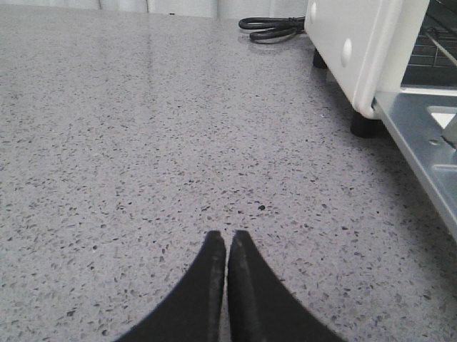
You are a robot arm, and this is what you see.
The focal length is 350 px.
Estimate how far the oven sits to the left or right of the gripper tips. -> right: 9.6 cm
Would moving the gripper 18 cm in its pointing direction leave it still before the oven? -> no
